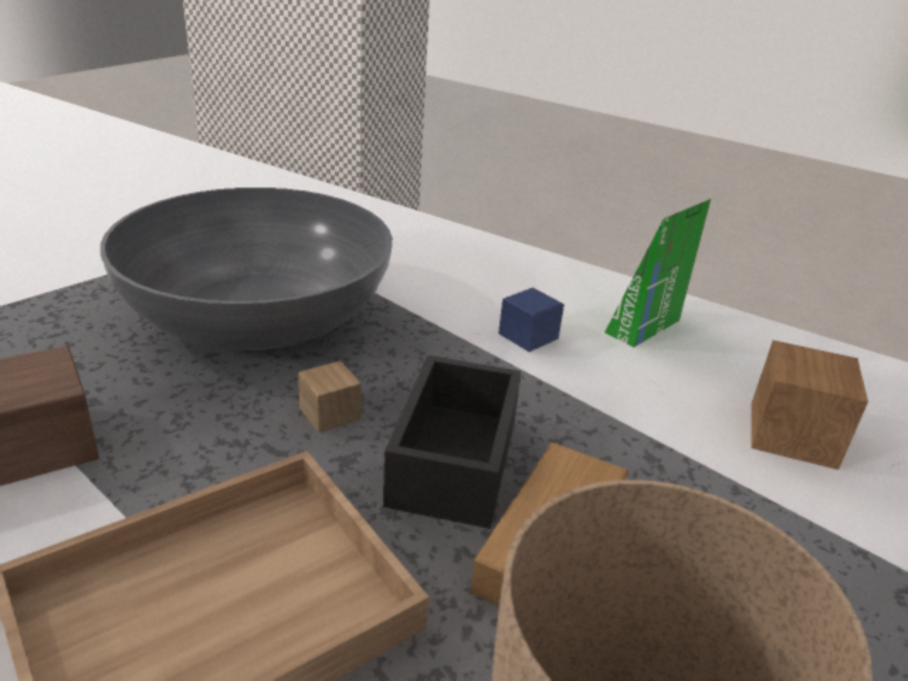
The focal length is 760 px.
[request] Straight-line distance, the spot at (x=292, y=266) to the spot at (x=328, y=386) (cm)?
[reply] 18.2 cm.
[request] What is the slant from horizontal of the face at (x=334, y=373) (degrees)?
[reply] 0 deg.
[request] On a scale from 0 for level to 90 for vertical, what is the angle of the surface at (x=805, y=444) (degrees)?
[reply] 90 deg.
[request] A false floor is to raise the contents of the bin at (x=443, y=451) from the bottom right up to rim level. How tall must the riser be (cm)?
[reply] 3.1 cm.
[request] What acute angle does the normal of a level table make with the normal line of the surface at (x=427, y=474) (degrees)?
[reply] 90 deg.
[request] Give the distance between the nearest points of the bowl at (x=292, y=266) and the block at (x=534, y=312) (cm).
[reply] 8.0 cm.
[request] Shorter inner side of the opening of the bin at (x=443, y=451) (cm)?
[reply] 4.4 cm.
